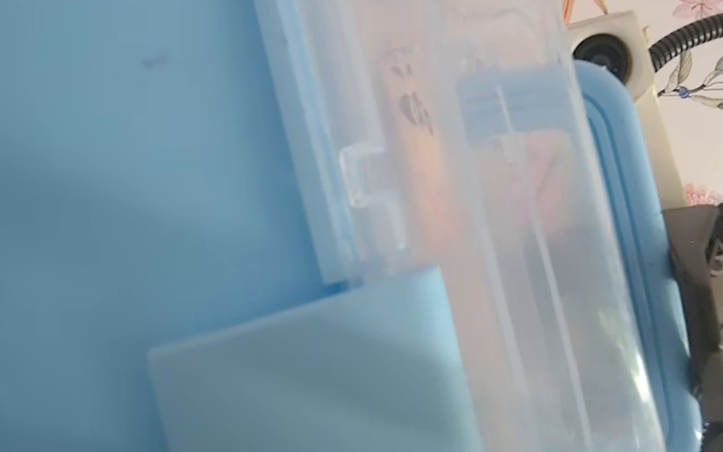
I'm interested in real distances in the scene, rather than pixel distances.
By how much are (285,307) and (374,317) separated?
1.5 cm

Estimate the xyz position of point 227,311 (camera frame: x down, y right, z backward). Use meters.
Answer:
(0.012, -0.020, -0.097)

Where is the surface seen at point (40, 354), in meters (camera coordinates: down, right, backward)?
(0.018, -0.048, -0.099)

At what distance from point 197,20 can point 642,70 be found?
0.163 m

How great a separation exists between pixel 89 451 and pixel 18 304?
0.077 ft

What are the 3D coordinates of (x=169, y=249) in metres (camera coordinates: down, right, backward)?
(0.003, -0.029, -0.098)

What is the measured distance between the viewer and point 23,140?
99 millimetres

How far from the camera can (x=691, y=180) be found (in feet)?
2.144

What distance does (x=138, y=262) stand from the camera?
9.8 centimetres

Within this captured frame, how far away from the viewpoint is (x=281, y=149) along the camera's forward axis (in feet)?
0.318

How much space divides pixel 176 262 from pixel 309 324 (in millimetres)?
24

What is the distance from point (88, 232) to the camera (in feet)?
0.322

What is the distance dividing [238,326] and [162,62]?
0.041 m

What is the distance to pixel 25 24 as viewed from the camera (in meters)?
0.099

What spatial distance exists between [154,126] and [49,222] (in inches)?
0.82

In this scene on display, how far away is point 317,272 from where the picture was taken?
3.77 inches

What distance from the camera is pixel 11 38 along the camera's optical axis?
0.099 meters

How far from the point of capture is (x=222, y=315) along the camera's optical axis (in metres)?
0.097
